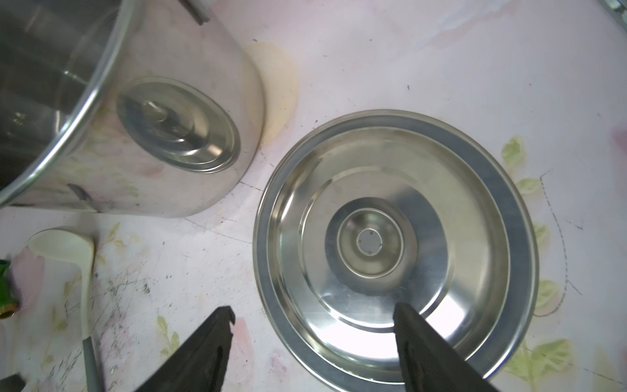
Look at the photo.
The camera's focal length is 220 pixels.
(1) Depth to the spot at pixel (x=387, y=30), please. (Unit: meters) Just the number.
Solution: 0.255
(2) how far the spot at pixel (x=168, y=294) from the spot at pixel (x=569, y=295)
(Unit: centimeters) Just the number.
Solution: 41.7
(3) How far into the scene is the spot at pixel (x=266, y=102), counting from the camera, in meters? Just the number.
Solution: 0.290
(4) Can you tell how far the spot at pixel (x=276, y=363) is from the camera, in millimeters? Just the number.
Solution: 235
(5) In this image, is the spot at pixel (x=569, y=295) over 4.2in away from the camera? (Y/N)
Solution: Y.
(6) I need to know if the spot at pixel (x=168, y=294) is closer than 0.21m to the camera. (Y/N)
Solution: N.
